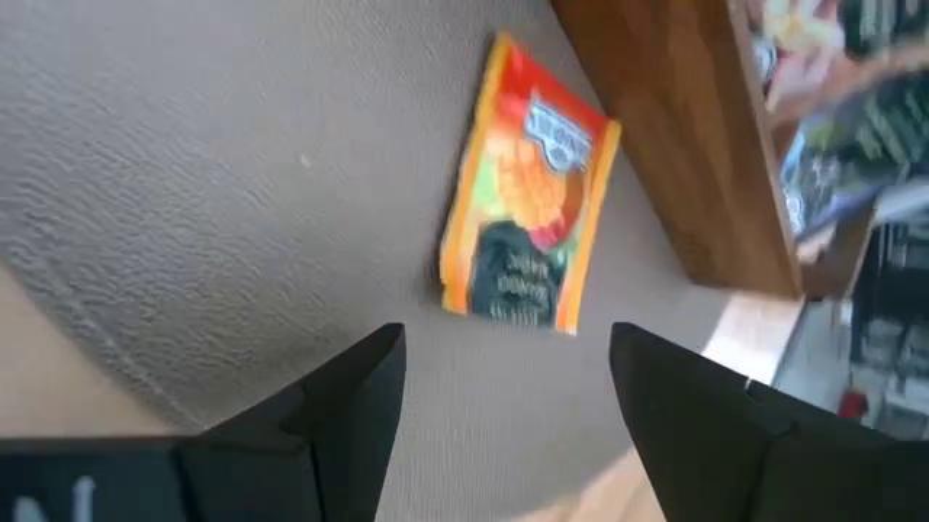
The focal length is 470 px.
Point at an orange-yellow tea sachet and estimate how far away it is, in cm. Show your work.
Position in the image: (529, 189)
Opposite edges: (500, 319), (555, 77)
Size in pixels = √((555 − 500)² + (319 − 77)²) = 248 px
True size ≈ 7.1 cm
Depth = focal length × true size / size in pixels = 470 × 7.1 / 248 = 13.5 cm
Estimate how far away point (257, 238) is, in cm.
9.3
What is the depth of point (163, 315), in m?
0.084
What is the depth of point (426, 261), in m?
0.122
